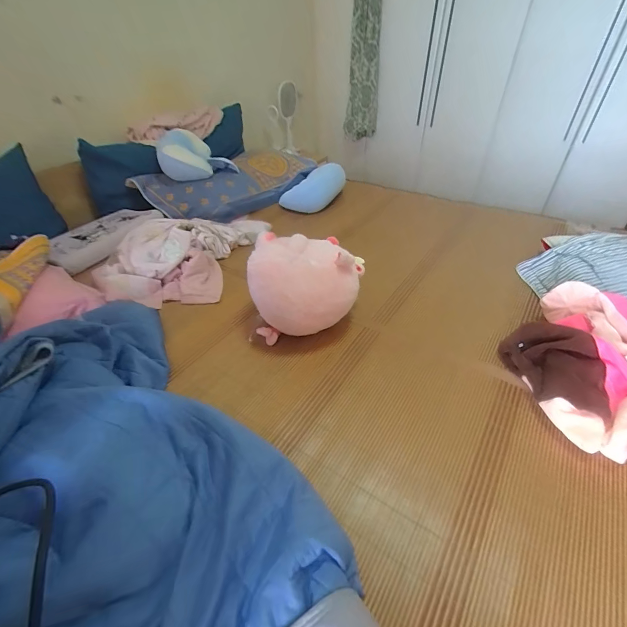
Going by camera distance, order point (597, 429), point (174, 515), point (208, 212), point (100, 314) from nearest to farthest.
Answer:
point (174, 515) → point (597, 429) → point (100, 314) → point (208, 212)

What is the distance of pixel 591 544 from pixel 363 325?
0.54m

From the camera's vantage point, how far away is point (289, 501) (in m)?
0.50

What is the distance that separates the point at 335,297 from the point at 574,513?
53.7cm

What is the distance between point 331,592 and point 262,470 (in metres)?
0.19

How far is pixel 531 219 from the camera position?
115.9cm

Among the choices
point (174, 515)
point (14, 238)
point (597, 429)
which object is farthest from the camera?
point (14, 238)

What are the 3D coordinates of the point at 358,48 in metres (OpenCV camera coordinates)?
(0.261, -1.545, 1.942)

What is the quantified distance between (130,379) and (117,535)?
337mm

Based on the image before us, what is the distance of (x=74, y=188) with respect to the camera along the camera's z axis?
4.330ft

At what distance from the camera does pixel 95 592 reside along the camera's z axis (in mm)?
425

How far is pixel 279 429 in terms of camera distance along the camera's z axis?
64.3 cm

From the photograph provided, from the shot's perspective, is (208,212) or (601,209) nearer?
(208,212)

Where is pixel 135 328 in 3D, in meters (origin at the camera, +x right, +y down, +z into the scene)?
(-0.445, 0.038, 0.829)

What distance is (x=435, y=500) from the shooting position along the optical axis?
0.54 meters

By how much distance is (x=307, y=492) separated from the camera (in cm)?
50.0

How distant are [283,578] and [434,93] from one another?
2535mm

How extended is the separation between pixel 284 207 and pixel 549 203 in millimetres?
1698

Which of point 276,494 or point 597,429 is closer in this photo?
point 276,494

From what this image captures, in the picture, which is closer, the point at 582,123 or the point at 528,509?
the point at 528,509

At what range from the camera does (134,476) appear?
516mm

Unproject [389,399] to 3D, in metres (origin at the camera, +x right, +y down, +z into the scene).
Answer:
(0.158, 0.180, 0.693)

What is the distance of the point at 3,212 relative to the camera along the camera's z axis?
113.0 centimetres
